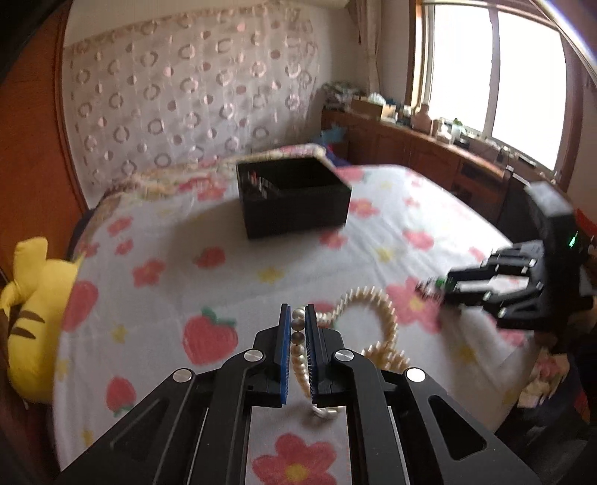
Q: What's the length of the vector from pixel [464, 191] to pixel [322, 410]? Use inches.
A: Approx. 56.5 inches.
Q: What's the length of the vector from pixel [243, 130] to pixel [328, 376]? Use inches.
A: Approx. 86.1 inches.
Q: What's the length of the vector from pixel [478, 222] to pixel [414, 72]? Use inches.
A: Approx. 75.4 inches.
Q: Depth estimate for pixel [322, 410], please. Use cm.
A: Approx. 13.1 centimetres.
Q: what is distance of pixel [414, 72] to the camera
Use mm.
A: Approx. 1320 millimetres.
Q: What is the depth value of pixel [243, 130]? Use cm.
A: Approx. 184.5 centimetres.
